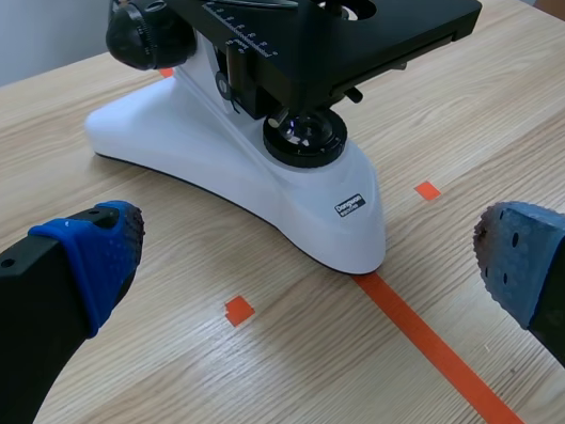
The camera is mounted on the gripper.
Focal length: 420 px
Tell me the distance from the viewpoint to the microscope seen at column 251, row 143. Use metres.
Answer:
Roughly 0.327 metres
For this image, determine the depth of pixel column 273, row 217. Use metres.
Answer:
Roughly 0.337 metres
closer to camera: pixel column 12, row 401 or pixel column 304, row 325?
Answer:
Pixel column 12, row 401
